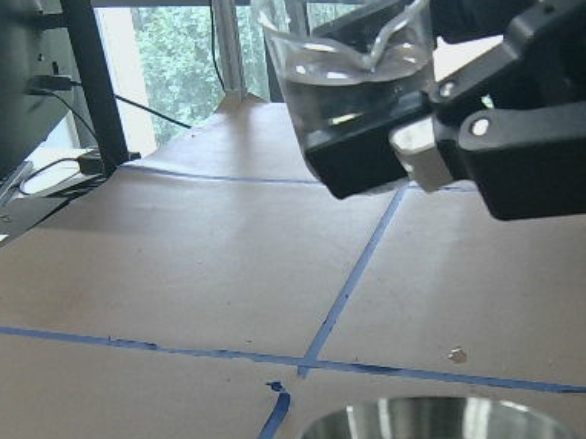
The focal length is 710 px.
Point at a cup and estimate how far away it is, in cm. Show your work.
Pixel: (365, 57)
Edge pixels: (271, 59), (428, 4)
Apparent span = sqrt((428 - 271)^2 + (59 - 4)^2) = 166 px
Real span ≈ 4.8 cm
Distance = focal length * real span / apparent span = 710 * 4.8 / 166 = 20.5 cm
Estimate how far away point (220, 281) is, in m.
0.696
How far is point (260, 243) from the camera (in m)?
0.772
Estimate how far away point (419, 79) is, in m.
0.205
